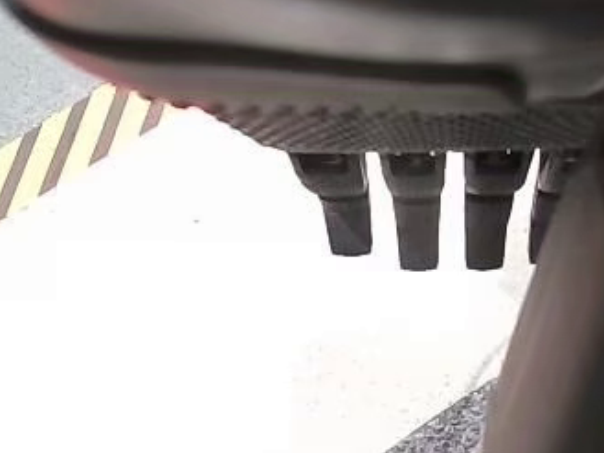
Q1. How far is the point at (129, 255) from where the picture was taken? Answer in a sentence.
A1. From where the picture was taken, the point at (129, 255) is about 0.612 metres away.

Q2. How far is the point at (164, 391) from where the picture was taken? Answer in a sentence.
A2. From where the picture was taken, the point at (164, 391) is about 0.551 metres away.

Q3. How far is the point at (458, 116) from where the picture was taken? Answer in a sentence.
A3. From where the picture was taken, the point at (458, 116) is about 0.074 metres away.

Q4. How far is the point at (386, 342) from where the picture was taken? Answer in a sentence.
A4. From where the picture was taken, the point at (386, 342) is about 0.498 metres away.

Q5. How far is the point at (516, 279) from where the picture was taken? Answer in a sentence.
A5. From where the picture was taken, the point at (516, 279) is about 0.476 metres away.

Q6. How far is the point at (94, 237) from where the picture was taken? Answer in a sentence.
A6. From where the picture was taken, the point at (94, 237) is about 0.632 metres away.

